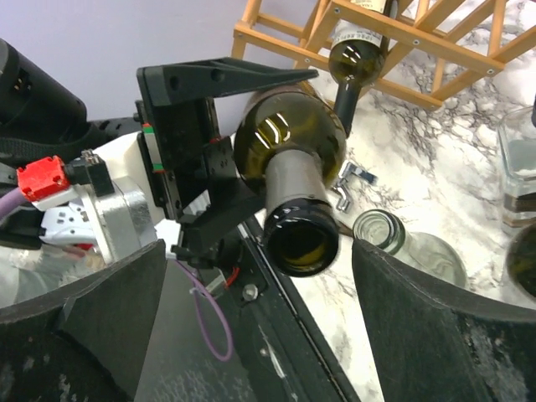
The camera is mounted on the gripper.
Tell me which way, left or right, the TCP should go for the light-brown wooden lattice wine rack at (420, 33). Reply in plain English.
Easy: right.
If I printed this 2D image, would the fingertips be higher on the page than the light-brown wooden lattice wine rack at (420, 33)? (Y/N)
N.
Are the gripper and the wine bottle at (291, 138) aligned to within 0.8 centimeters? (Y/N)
N
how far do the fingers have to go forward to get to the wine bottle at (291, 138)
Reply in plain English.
It's 6.6 centimeters.
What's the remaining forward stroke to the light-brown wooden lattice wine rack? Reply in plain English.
32.0 centimeters from the fingertips.
